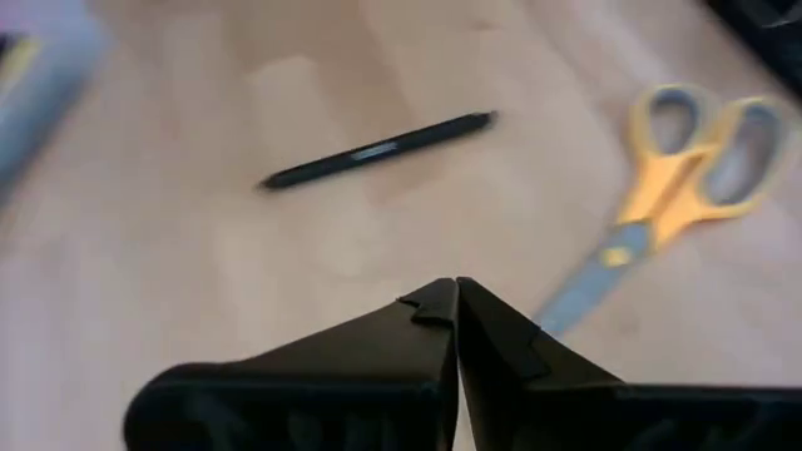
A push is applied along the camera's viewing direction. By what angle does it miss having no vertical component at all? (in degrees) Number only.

69

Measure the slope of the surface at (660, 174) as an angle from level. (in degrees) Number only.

5

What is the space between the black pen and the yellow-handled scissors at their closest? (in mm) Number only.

70

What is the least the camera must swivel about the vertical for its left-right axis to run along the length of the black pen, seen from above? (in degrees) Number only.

14

